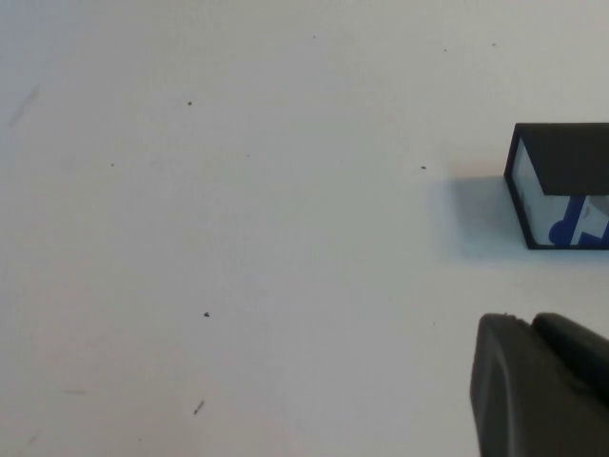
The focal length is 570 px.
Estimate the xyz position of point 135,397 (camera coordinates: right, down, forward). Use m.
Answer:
(-0.081, 0.079, 0.282)

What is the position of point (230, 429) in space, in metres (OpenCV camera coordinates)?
(-0.032, 0.089, 0.265)

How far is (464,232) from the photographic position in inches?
13.61

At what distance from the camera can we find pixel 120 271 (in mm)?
348

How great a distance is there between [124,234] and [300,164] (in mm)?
132

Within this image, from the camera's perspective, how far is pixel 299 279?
330 millimetres

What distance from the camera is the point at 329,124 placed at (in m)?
0.450

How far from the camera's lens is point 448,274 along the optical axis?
322mm

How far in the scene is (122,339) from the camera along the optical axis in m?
0.310

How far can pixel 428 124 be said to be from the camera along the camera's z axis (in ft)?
1.433

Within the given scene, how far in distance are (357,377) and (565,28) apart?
42.2 cm

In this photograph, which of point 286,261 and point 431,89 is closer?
point 286,261

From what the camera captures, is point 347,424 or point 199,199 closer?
point 347,424

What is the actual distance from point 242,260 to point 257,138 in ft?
0.439

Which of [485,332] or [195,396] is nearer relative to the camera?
[485,332]

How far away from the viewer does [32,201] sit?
407 millimetres

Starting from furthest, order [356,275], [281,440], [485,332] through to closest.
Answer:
[356,275], [281,440], [485,332]

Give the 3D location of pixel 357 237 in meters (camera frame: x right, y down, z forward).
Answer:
(0.035, 0.001, 0.351)

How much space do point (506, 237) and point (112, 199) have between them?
261 millimetres

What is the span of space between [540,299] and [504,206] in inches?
3.03

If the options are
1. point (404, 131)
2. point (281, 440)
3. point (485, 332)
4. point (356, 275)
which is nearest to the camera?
point (485, 332)

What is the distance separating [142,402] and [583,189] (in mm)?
243

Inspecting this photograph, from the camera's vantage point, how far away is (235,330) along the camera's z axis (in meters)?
0.307
